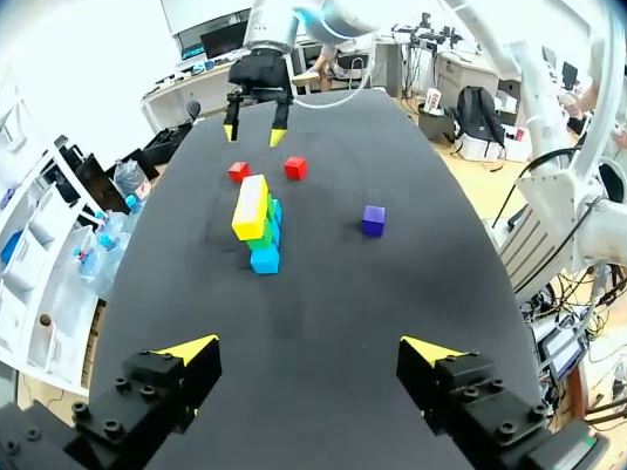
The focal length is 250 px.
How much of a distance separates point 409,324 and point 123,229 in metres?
1.46

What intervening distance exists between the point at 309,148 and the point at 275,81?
18.0 cm

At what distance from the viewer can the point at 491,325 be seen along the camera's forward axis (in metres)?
0.24

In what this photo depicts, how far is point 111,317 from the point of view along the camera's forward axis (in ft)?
1.03

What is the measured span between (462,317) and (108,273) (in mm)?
1411

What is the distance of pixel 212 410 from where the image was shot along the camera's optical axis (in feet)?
0.73

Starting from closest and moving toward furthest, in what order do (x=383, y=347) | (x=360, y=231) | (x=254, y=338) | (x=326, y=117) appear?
1. (x=383, y=347)
2. (x=254, y=338)
3. (x=360, y=231)
4. (x=326, y=117)

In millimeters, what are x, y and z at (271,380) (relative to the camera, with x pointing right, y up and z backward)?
(-48, -166, -244)

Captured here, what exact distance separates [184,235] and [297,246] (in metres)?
0.22

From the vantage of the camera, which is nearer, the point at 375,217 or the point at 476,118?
the point at 375,217

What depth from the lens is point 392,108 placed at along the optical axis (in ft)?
2.08

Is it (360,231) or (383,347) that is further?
(360,231)

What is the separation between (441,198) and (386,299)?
21.8 centimetres

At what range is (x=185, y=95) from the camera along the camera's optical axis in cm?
265.8

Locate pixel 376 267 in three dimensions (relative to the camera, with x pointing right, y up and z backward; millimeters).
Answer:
(85, -43, -321)

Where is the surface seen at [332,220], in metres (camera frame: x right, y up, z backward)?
(0.029, 0.022, -0.384)

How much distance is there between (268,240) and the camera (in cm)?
31.9

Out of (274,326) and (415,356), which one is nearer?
(415,356)

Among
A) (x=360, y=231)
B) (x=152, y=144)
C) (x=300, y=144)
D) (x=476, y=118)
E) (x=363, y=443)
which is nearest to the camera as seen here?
(x=363, y=443)

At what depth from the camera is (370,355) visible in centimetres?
25.1

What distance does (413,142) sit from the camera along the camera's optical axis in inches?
19.93

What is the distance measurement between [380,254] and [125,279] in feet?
1.48

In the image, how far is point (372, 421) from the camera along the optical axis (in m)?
0.20
